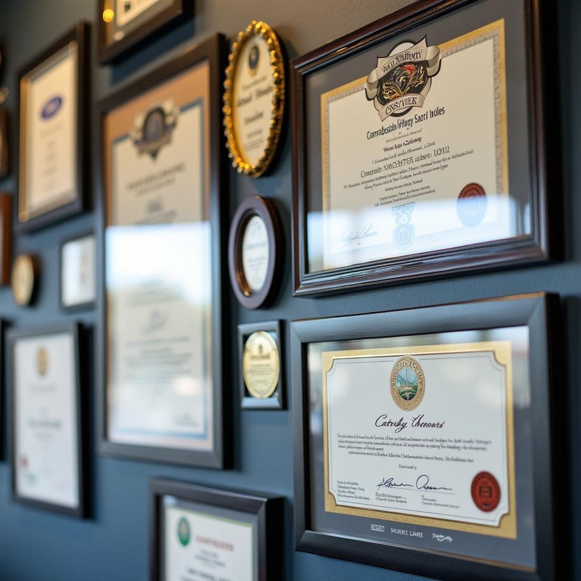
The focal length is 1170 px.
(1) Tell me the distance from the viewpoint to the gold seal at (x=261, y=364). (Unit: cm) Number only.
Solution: 165.2
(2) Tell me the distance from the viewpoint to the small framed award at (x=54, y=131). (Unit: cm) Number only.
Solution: 221.8
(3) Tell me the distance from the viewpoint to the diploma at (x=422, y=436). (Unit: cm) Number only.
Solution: 142.1
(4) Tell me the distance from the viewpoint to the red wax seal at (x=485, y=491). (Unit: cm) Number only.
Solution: 136.0
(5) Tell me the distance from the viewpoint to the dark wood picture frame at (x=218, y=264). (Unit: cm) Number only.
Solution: 174.3
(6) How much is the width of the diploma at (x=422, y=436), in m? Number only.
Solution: 0.254
